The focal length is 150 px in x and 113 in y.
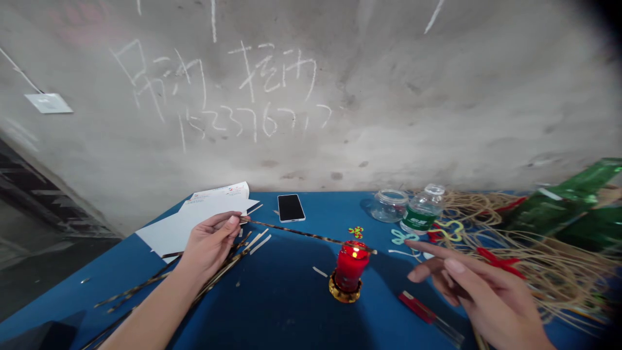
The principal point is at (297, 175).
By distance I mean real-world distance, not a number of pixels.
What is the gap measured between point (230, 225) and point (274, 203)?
30.1cm

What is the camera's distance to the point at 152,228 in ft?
1.478

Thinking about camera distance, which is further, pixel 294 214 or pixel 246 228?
pixel 294 214

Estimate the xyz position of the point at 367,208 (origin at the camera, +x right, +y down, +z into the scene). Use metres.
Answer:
(0.230, 0.145, 0.502)

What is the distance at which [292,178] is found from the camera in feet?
2.115

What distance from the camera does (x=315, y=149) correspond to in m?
0.560

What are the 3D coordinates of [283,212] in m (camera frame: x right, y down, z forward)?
(-0.047, 0.162, 0.497)

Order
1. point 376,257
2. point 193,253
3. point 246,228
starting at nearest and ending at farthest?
point 193,253, point 376,257, point 246,228

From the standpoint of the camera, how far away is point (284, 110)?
0.488 m

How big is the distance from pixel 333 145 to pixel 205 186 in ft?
1.978

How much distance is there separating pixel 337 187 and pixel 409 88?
48.0cm

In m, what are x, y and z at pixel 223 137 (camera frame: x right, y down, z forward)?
(-0.272, -0.181, 0.555)

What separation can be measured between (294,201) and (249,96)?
1.566 ft

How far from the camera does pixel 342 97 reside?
45.5 centimetres

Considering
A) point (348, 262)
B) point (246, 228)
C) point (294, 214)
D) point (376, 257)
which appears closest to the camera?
point (348, 262)

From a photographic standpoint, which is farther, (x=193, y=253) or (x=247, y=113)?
(x=247, y=113)

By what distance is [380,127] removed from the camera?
498 mm

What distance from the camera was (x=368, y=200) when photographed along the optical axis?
21.61 inches

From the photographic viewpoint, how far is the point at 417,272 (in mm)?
189

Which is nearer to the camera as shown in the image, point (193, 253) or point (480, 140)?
point (193, 253)

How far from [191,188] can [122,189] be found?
0.342 meters

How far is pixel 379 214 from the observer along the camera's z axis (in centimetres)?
47.5

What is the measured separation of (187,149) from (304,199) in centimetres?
52.3
